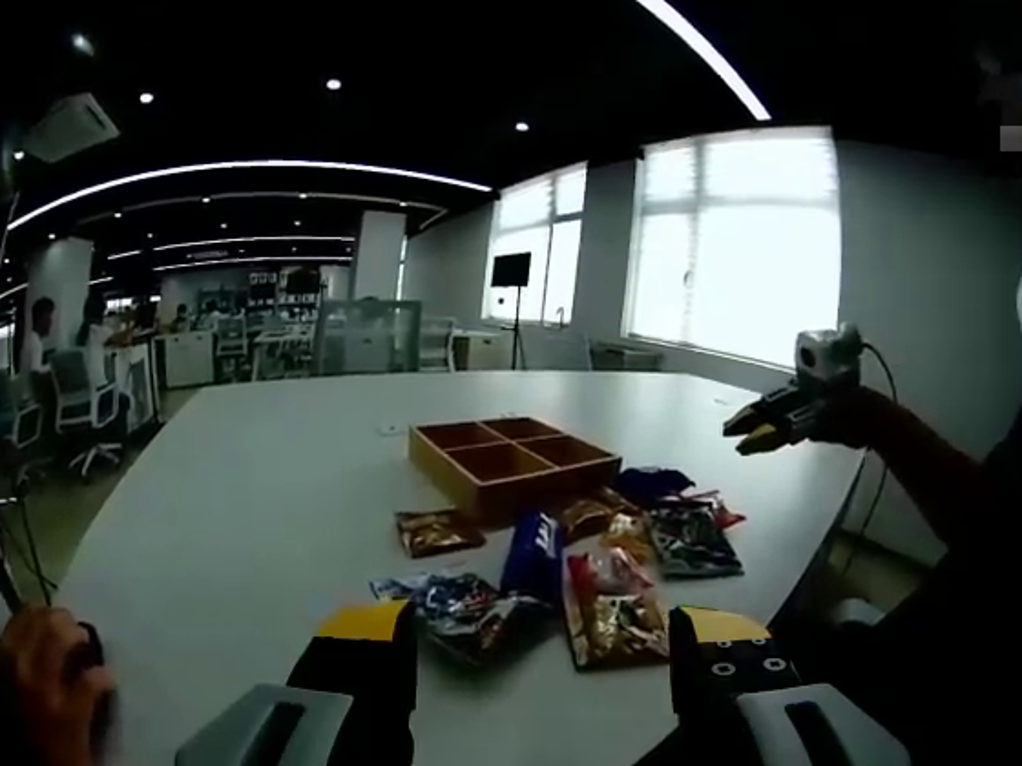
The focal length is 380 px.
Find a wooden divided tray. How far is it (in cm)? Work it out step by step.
Location: (506, 451)
Edges: (431, 477), (618, 462)
Size in pixels = sqrt((618 - 431)**2 + (477 - 462)**2) = 188 px
Real size ~ 22.7 cm
Depth = focal length * real size / size in pixels = 380 * 22.7 / 188 = 45.9 cm
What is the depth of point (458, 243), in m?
4.91
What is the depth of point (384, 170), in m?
3.15
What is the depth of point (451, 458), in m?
0.42
